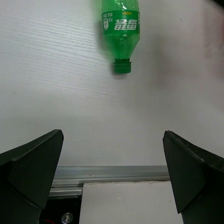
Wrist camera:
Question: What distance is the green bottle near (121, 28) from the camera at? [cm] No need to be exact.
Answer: 27 cm

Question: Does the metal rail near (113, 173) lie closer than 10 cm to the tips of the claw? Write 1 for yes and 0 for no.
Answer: 0

